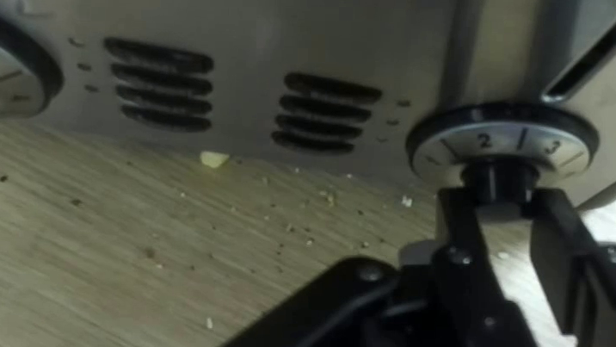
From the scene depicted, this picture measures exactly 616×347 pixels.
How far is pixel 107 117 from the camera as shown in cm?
16.5

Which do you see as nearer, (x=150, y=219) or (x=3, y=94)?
(x=3, y=94)

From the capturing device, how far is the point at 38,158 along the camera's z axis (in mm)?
205

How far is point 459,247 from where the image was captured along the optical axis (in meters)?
0.128

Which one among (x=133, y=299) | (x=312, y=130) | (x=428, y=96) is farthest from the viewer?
(x=133, y=299)

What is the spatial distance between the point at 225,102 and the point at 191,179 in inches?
2.57

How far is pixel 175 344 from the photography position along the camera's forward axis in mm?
191

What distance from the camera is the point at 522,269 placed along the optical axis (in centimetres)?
21.2

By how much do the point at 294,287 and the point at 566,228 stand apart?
0.092 meters

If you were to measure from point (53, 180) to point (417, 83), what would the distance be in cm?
12.4

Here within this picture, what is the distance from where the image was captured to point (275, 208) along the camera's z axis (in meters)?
0.211

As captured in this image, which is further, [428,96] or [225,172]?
[225,172]

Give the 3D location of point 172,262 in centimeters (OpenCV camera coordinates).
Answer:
(-4.0, 2.7, 20.0)

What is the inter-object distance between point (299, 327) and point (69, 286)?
111mm

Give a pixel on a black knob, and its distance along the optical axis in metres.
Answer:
(502, 177), 0.149 metres

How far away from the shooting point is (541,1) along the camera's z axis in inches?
4.03

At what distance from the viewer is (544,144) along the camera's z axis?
14.0 cm

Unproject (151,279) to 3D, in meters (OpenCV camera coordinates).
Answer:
(-0.046, 0.031, 0.197)
